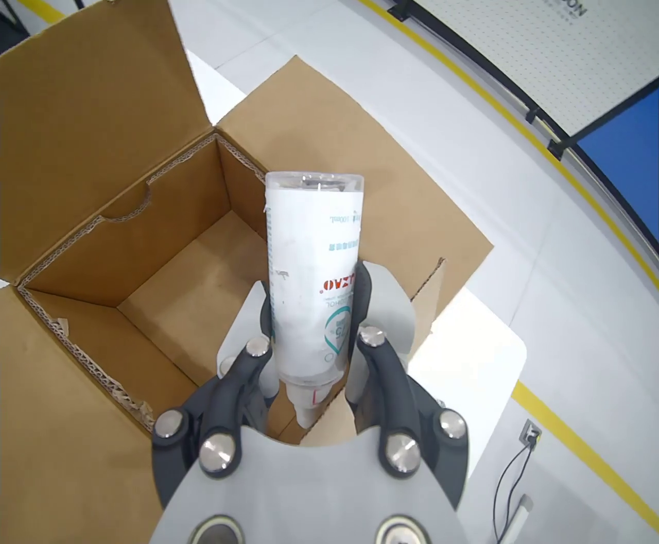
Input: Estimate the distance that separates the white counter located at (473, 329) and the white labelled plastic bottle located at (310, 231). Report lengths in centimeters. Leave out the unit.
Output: 46.7
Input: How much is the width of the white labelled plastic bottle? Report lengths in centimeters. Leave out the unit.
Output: 3.6
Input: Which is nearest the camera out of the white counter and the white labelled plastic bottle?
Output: white labelled plastic bottle
